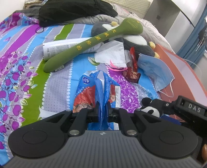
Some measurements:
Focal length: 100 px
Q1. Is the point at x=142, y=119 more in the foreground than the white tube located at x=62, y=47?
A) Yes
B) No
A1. A) Yes

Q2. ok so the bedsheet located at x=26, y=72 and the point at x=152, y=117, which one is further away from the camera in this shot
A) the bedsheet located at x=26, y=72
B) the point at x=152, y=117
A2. A) the bedsheet located at x=26, y=72

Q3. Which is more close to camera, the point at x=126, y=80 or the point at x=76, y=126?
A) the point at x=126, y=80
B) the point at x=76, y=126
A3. B) the point at x=76, y=126

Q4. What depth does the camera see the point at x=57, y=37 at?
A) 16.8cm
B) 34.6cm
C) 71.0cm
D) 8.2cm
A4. B) 34.6cm

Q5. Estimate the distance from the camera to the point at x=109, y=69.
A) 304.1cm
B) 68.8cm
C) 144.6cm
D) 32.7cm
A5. D) 32.7cm

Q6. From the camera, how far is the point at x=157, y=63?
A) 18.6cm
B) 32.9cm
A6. B) 32.9cm

